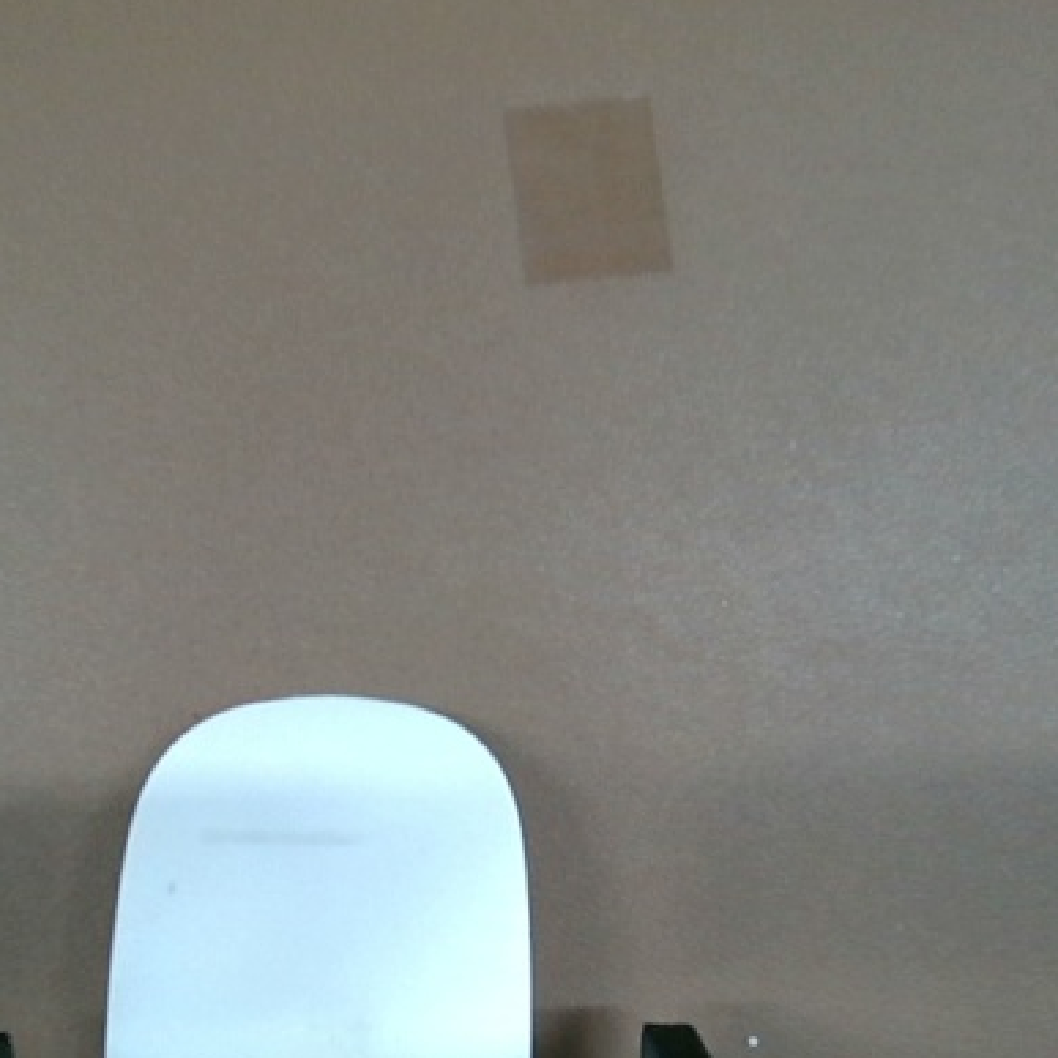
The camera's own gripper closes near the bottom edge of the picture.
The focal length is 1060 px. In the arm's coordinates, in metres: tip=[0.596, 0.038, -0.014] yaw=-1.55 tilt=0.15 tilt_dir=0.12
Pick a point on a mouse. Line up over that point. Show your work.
Mouse: at (321, 993)
Spot straight below the gripper: (333, 1049)
Error right in the image ~ 0.000 m
Error up in the image ~ 0.014 m
Image right, in the arm's axes = (cos(yaw), sin(yaw)) = (cos(-1.55), sin(-1.55)) = (0.021, -1.000)
Image up, in the arm's axes = (-sin(yaw), cos(yaw)) = (1.000, 0.021)
Move = error right * image right + error up * image up = 0.000 * (0.021, -1.000) + 0.014 * (1.000, 0.021) = (0.014, 0.000) m
New position = tip + move = (0.596, 0.038) + (0.014, 0.000) = (0.610, 0.038) m
Length of the move = sqrt(0.014**2 + 0.000**2) = 0.014 m
Lined up before moving (within 0.02 m)? 0.014 < 0.02, so yes
